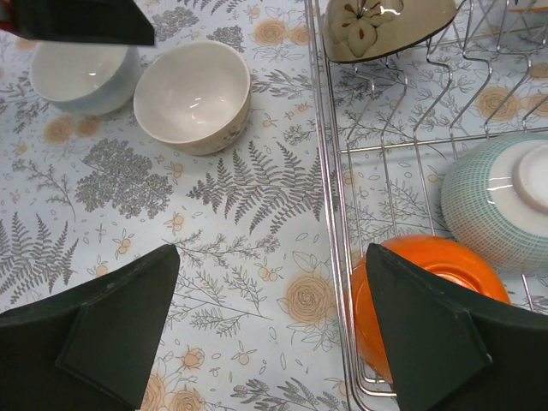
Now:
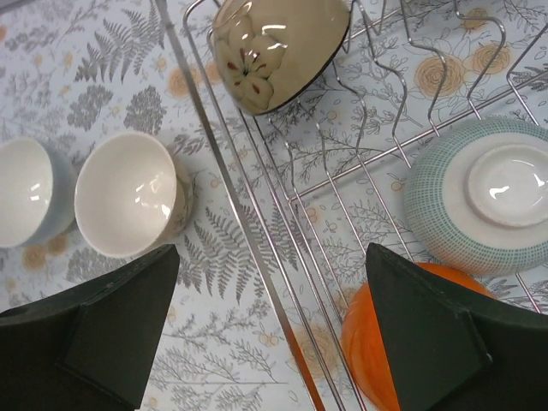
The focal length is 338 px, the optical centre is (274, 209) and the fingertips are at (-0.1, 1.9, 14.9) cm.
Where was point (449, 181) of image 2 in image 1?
[501, 163]
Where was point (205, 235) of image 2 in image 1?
[241, 165]
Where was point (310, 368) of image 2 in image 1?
[299, 312]
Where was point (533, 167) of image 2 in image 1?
out of view
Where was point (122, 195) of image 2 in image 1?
[180, 98]
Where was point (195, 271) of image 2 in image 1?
[218, 192]
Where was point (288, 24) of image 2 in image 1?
out of view
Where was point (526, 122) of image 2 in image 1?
out of view
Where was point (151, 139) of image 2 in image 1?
[238, 57]
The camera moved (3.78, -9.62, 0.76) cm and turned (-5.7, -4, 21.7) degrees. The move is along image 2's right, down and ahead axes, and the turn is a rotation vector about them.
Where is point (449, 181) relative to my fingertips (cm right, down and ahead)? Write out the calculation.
Match in image 1: (501, 163)
Lens distortion: small
With the camera's turn undone = (501, 163) rotated by (5.7, 4, -21.7) degrees = (501, 33)
Disparity in y = 33 - 181 = -148 px
Pixels from centre = 33 - 209 = -176 px
Depth = (focal length * move down - pixels from centre * move ahead) / disparity = (338 * (-9.62) - (-176) * 0.76) / (-148) = (-3251.56 - (-133.76)) / (-148) = -3117.8 / (-148) = 21.1 cm
Right of the camera: about 11.1 cm
Down from the camera: about -1.8 cm
From the fingertips = (right, down, depth) - fingertips = (11.1, -1.8, 21.1) - (-0.1, 1.9, 14.9) = (11.2, -3.7, 6.2) cm
Would closing now pinch that exact spot? no
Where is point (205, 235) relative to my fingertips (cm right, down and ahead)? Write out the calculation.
Match in image 1: (241, 165)
Lens distortion: small
With the camera's turn undone = (241, 165) rotated by (5.7, 4, -21.7) degrees = (243, 143)
Disparity in y = 143 - 235 = -92 px
Pixels from centre = 143 - 209 = -66 px
Depth = (focal length * move down - pixels from centre * move ahead) / disparity = (338 * (-9.62) - (-66) * 0.76) / (-92) = (-3251.56 - (-50.16)) / (-92) = -3201.4 / (-92) = 34.8 cm
Right of the camera = (x - centre x) * depth / focal length = (205 - 274) * 34.8 / 338 = -7.1 cm
Down from the camera = (y - centre y) * depth / focal length = (235 - 209) * 34.8 / 338 = 2.7 cm
From the fingertips = (right, down, depth) - fingertips = (-7.1, 2.7, 34.8) - (-0.1, 1.9, 14.9) = (-7.0, 0.8, 19.9) cm
Would closing now pinch that exact spot? no
